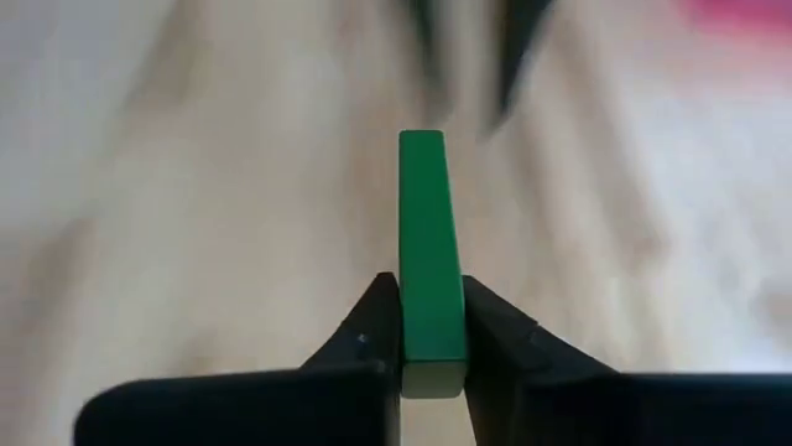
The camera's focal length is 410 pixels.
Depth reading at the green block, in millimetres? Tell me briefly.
Somewhere near 89 millimetres.
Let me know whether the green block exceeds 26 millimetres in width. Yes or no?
No.
